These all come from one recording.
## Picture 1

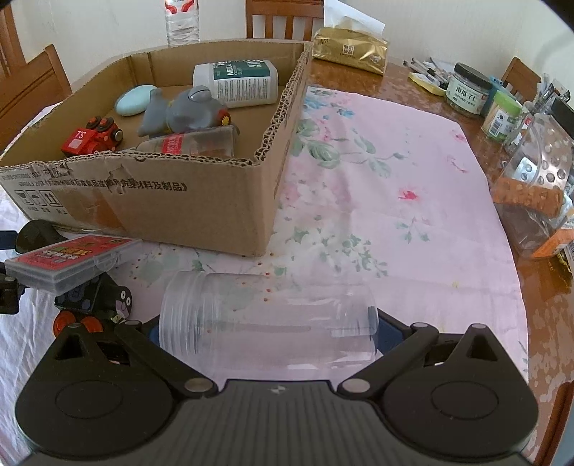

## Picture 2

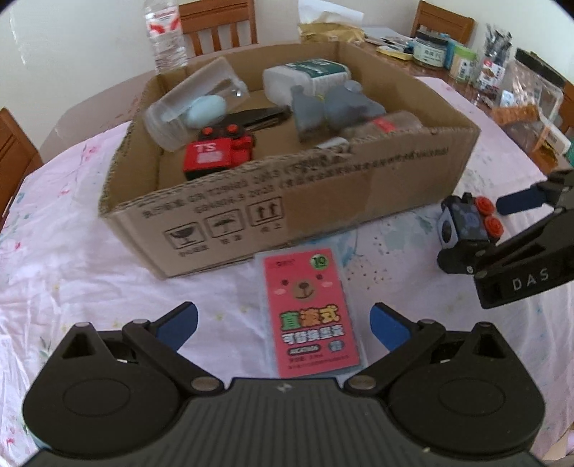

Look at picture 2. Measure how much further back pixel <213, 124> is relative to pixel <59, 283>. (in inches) 2.7 inches
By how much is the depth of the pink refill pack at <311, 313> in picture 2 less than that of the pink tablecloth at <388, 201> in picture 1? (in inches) 2.0 inches
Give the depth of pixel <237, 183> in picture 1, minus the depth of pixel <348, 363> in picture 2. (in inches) -0.9 inches
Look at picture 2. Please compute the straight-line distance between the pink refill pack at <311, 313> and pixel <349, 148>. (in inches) 3.7 inches
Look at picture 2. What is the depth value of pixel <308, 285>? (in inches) 6.3 inches
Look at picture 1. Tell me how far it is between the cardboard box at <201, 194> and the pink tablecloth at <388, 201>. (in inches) 5.9 inches
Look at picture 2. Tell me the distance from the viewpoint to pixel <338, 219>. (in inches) 6.9 inches
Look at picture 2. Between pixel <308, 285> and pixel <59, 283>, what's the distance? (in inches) 8.4 inches
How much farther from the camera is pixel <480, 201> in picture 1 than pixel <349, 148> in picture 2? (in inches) 3.1 inches
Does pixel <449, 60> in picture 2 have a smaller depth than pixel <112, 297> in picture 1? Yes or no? No
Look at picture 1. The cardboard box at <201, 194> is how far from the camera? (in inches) 4.7 inches
